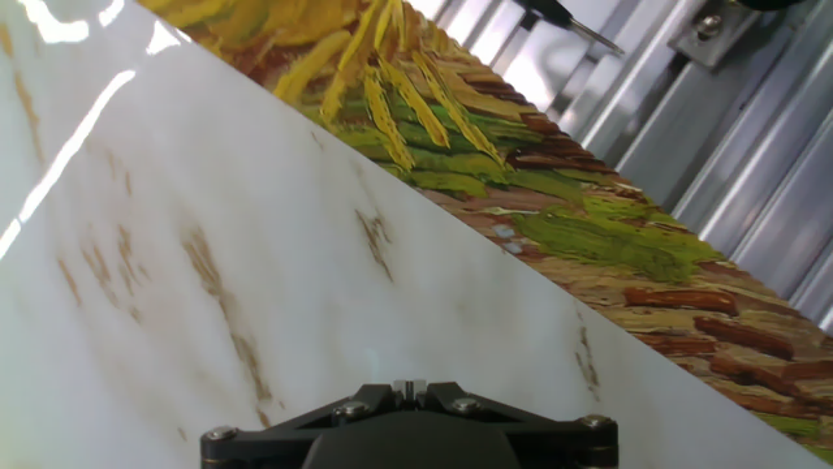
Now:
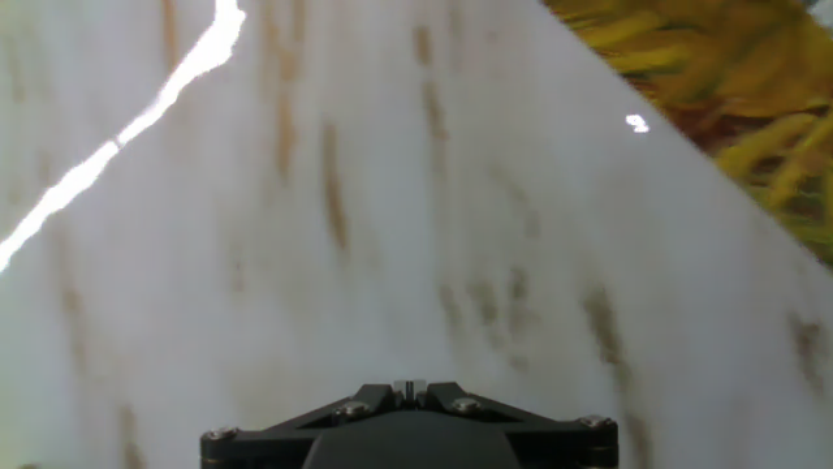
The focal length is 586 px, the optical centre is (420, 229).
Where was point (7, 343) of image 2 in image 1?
out of view
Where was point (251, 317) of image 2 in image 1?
out of view
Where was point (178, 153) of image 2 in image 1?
out of view
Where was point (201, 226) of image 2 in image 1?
out of view
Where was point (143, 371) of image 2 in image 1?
out of view
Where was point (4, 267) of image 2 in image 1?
out of view
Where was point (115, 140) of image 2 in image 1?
out of view
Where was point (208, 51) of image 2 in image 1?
out of view
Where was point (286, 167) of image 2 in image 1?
out of view
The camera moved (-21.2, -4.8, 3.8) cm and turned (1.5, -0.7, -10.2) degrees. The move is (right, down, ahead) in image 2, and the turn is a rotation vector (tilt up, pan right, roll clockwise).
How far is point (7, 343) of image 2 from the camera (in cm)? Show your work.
Same point in image 1: out of view, so can't triangulate
Depth ≈ 33.0 cm
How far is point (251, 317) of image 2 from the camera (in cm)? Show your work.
Same point in image 1: out of view, so can't triangulate
Depth ≈ 31.7 cm
